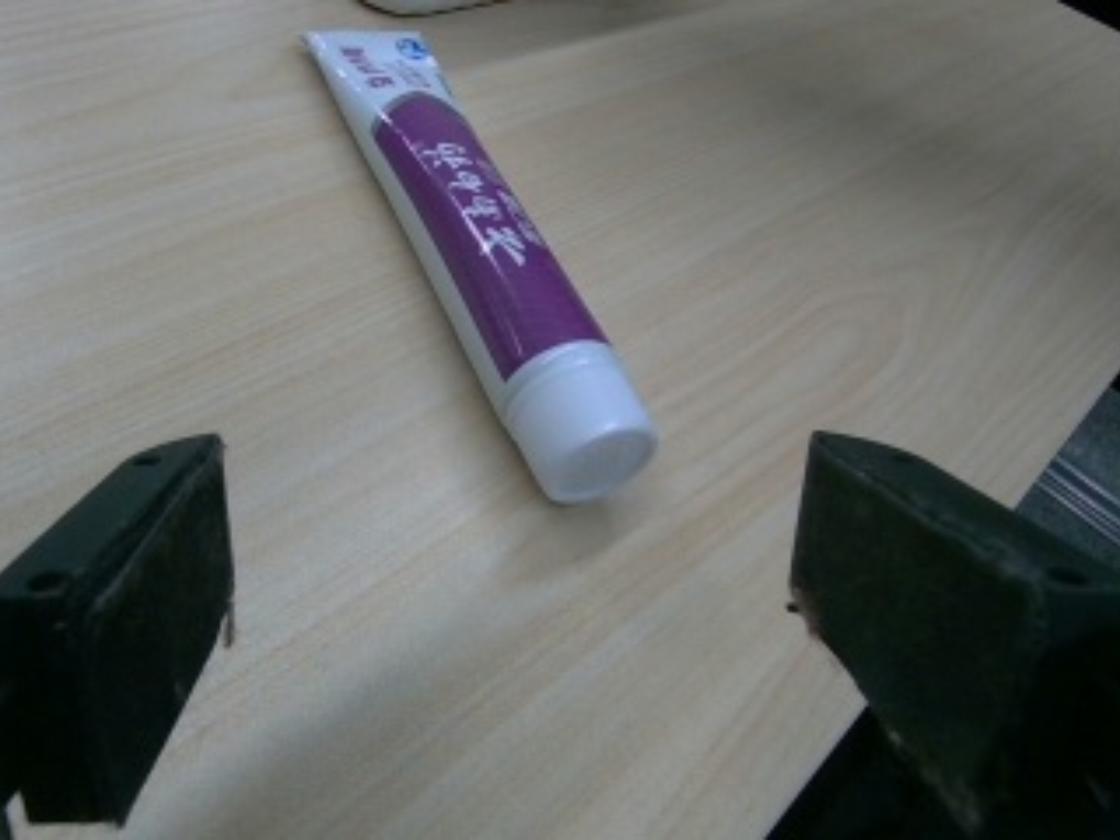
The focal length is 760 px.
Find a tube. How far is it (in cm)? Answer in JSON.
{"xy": [544, 362], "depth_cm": 16.1}
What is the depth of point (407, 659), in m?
0.146
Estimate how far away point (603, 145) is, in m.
0.270
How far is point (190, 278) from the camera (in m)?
0.194
